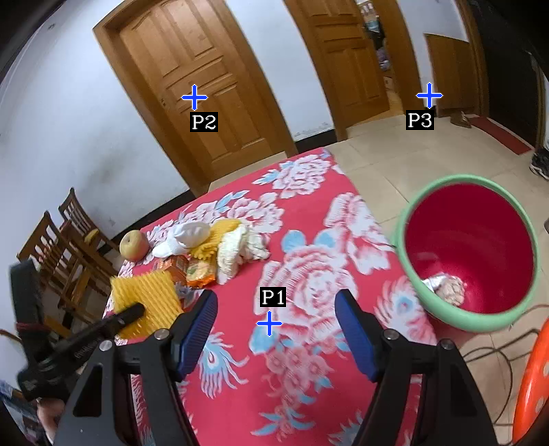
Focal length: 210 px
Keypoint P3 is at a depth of 120.8 centimetres.
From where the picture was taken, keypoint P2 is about 136.1 centimetres away.
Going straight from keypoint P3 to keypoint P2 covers 210.8 centimetres.
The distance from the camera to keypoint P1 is 20.5 centimetres.
